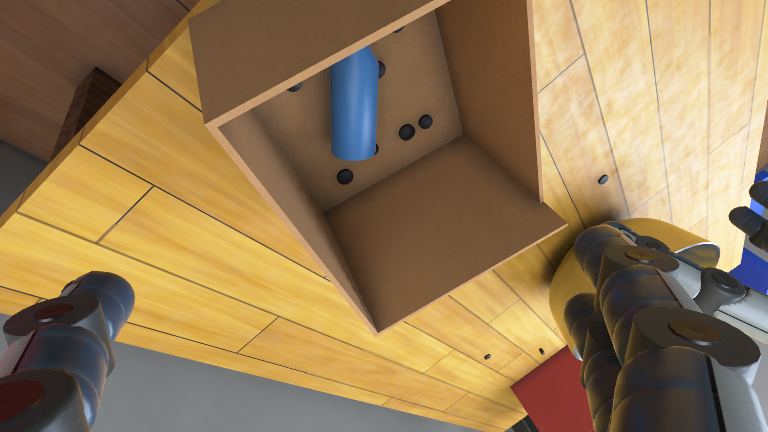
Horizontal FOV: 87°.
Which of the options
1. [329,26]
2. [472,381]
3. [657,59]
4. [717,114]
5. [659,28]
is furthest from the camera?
[472,381]

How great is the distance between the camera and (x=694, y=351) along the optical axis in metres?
0.063

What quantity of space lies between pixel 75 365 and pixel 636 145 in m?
1.131

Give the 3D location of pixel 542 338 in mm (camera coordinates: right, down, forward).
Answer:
(584, 452, 1506)

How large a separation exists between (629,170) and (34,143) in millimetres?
1607

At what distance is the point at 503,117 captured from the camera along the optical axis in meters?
0.549

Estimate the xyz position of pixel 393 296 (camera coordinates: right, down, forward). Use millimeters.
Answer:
(13, 111, 565)

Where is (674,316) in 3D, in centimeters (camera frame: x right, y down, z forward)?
(5.3, 1.8, 7.4)

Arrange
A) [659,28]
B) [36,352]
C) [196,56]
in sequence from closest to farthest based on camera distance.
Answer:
[36,352] → [196,56] → [659,28]

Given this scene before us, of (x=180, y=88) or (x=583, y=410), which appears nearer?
(x=180, y=88)

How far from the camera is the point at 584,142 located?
893mm

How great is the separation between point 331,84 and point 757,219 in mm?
463

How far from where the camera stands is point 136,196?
0.579m

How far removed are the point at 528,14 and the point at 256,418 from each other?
1184 millimetres

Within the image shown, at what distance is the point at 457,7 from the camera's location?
0.507 meters

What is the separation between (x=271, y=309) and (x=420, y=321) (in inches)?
16.82

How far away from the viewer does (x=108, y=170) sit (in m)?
0.543

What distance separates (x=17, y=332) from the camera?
9.0cm

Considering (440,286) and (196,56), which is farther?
(440,286)

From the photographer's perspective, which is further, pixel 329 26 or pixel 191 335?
pixel 191 335

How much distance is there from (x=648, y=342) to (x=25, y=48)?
139.6 cm

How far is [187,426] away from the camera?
37.81 inches

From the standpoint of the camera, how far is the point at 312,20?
34.3cm
